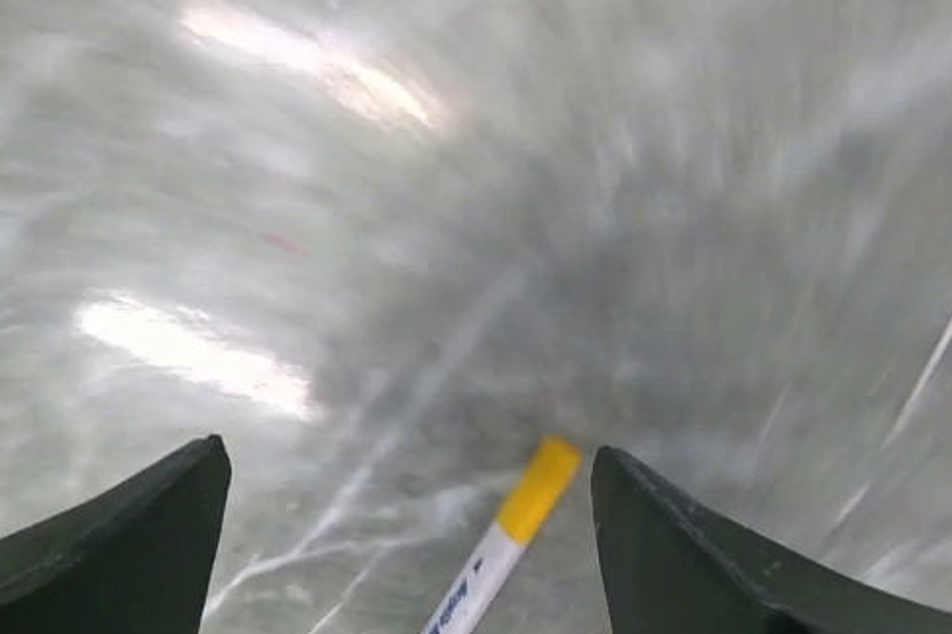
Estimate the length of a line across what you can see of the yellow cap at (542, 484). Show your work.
True size ≈ 3.3 cm
Edge pixels: (509, 537), (568, 444)
Apparent size = √((568 − 509)² + (537 − 444)²) = 110 px
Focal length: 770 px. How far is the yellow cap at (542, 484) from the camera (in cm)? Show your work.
Depth = focal length × true size ÷ apparent size = 770 × 3.3 ÷ 110 = 23.1 cm
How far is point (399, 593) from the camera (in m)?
0.241
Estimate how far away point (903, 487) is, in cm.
23.1
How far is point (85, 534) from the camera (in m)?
0.096
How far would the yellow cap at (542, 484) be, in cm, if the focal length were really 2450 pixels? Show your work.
Depth = focal length × true size ÷ apparent size = 2450 × 3.3 ÷ 110 = 73.5 cm
